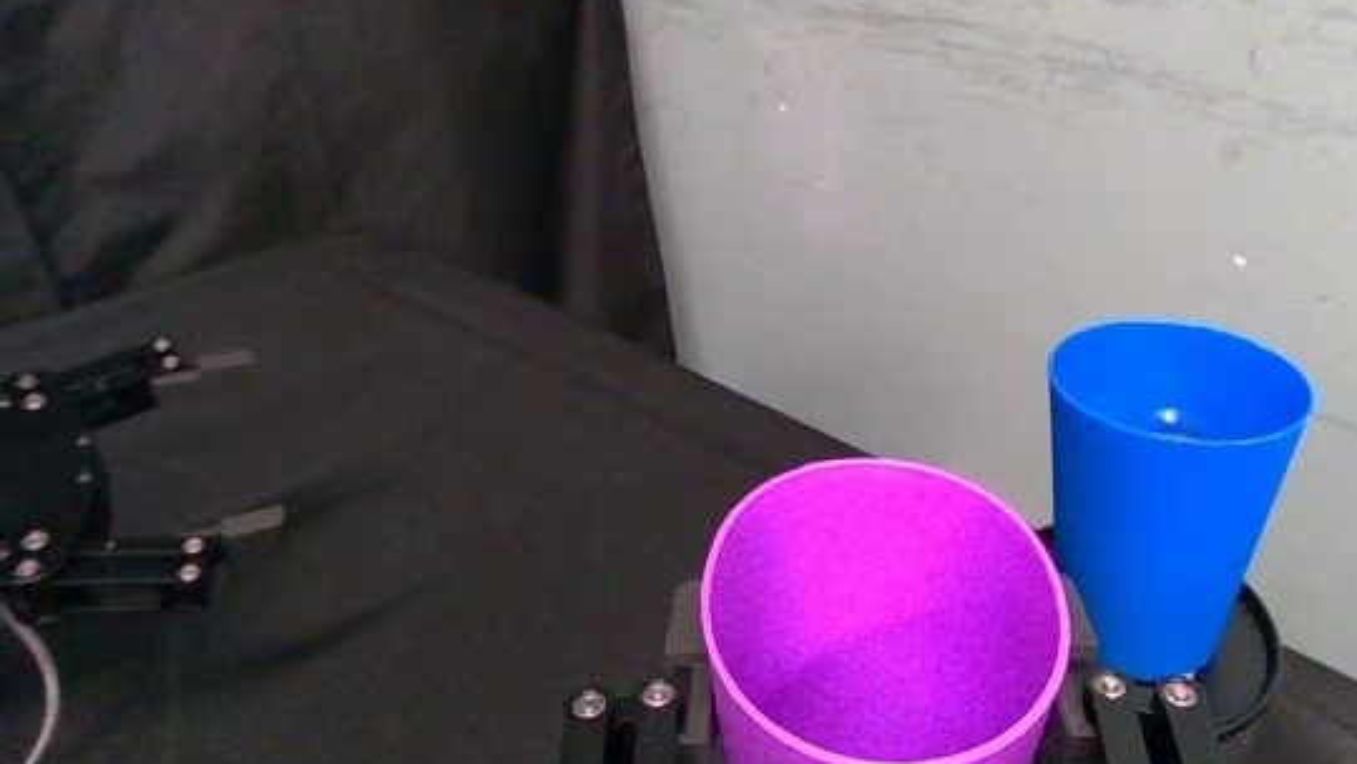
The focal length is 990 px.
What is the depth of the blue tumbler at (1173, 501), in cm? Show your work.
Real size ≈ 5.2 cm
Opposite edges: (1053, 453), (1258, 535)
Apparent size = √((1258 - 1053)² + (535 - 453)²) = 221 px
Distance from the camera = focal length · real size / apparent size = 990 · 5.2 / 221 = 23.3 cm
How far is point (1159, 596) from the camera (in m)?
0.25
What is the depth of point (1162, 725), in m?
0.14
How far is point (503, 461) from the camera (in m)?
0.52
